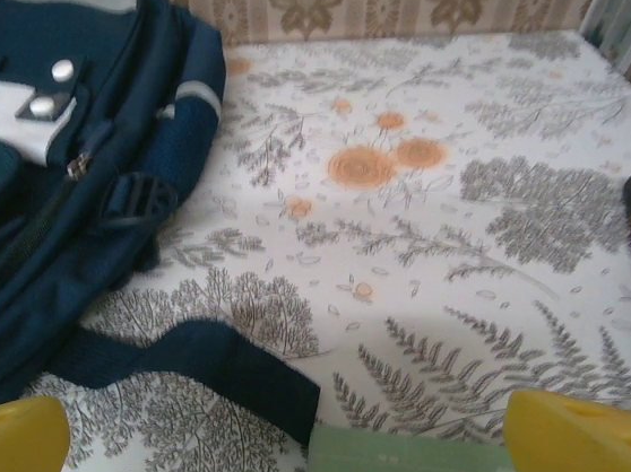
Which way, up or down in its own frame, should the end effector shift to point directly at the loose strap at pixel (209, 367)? The gripper should go down.
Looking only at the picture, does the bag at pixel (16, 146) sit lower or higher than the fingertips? In the picture, the bag at pixel (16, 146) appears higher than the fingertips.
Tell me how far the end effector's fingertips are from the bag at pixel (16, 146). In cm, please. Distance is 23.1cm.
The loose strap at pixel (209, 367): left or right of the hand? I'm going with left.
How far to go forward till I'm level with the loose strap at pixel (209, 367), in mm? Around 52mm to go.
